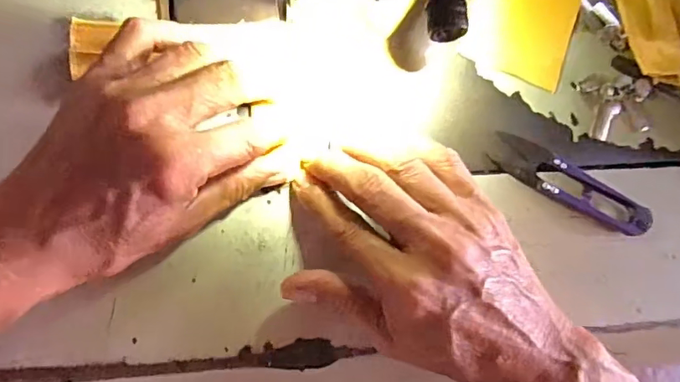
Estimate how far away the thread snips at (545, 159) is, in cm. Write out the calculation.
Opposite edges: (496, 134), (651, 226)
True size ~ 10.4 cm
Size in pixels = sqrt((651 - 496)**2 + (226 - 134)**2) = 180 px
Focal length ~ 490 px
Depth = focal length * true size / size in pixels = 490 * 10.4 / 180 = 28.3 cm
